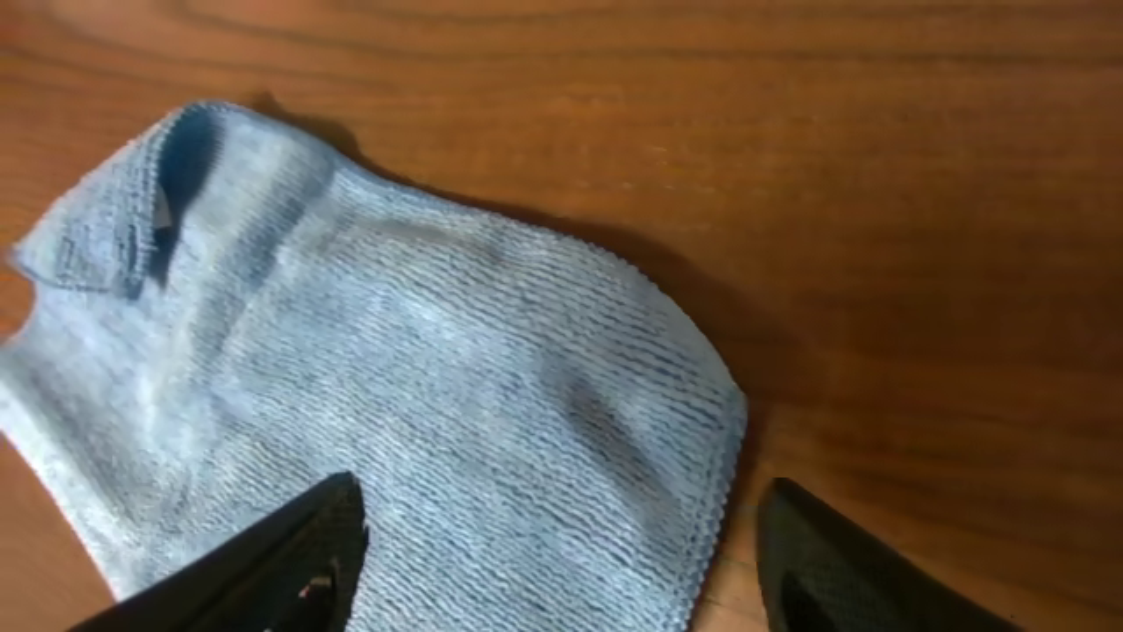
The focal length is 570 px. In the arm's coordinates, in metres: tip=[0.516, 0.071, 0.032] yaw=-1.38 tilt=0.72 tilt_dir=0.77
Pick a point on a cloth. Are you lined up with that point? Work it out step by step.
Cloth: pixel (302, 323)
Where the gripper would land if lowered straight down: (608, 501)
Error right in the picture ~ -0.095 m
Error up in the picture ~ 0.042 m
Picture right, in the arm's axes = (cos(yaw), sin(yaw)) = (cos(-1.38), sin(-1.38)) = (0.190, -0.982)
Picture up, in the arm's axes = (-sin(yaw), cos(yaw)) = (0.982, 0.190)
Move = error right * picture right + error up * picture up = -0.095 * (0.190, -0.982) + 0.042 * (0.982, 0.190) = (0.023, 0.101) m
New position = tip + move = (0.516, 0.071) + (0.023, 0.101) = (0.539, 0.172) m
Length of the move = sqrt(0.023**2 + 0.101**2) = 0.104 m
Lined up (within 0.02 m)? 0.104 >= 0.02, so no
